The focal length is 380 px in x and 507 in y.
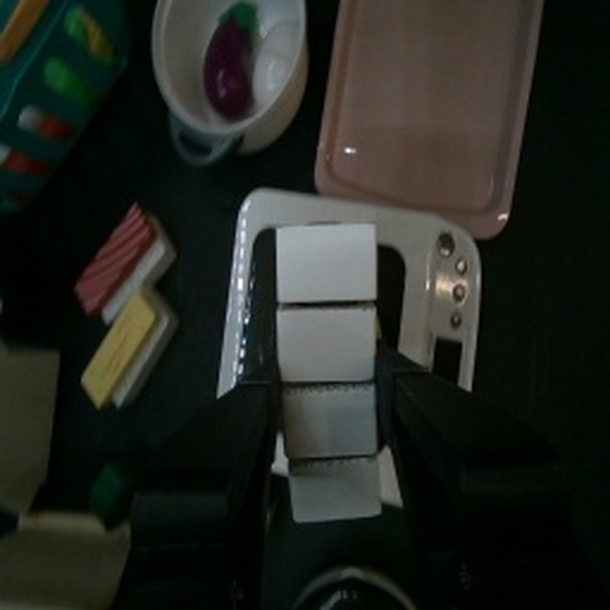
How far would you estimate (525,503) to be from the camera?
0.070 m

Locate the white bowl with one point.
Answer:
(179, 58)

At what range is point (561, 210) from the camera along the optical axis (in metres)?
0.291

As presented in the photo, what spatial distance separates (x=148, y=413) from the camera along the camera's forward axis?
0.343m

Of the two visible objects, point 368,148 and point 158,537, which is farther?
point 368,148

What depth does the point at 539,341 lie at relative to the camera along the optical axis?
0.949 feet

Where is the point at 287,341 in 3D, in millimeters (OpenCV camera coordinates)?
(-7, 9, 129)

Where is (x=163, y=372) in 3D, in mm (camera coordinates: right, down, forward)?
(-131, 45, 342)

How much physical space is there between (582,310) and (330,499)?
0.261 metres

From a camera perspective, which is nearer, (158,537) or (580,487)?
(158,537)

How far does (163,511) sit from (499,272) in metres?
0.293

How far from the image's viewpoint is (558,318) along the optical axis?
28.8cm

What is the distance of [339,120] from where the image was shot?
0.326 metres

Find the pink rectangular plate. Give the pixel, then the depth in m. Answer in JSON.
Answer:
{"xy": [432, 108], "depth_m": 0.315}

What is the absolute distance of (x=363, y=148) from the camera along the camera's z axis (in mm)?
323

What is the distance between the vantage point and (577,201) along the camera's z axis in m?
0.289

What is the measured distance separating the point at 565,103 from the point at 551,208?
6.4 centimetres

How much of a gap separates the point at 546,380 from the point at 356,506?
0.754 ft

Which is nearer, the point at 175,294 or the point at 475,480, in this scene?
the point at 475,480
